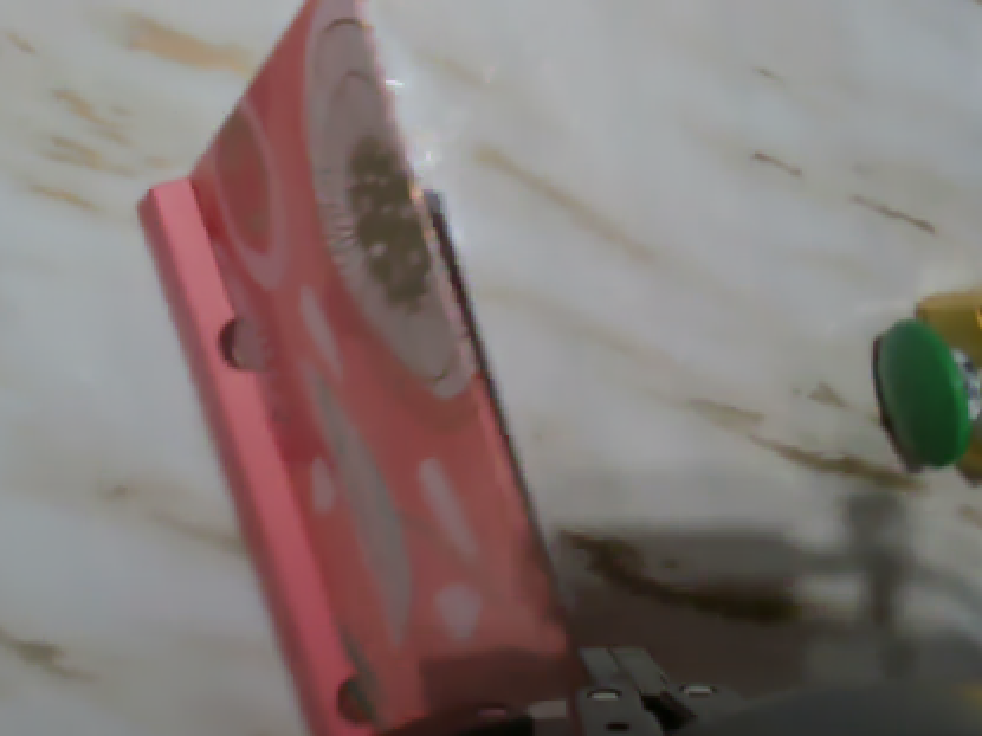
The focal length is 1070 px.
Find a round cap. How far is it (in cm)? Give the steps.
Location: (921, 382)
Endpoints: (912, 319), (932, 464)
Apparent span = √((932 − 912)² + (464 − 319)²) = 146 px
Real span ≈ 5.8 cm
Depth = focal length × real span / apparent span = 1070 × 5.8 / 146 = 42.5 cm
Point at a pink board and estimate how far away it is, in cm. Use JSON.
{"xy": [296, 247], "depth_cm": 33.6}
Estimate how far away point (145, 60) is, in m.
0.441
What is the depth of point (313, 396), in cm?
37.0
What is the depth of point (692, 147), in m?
0.443
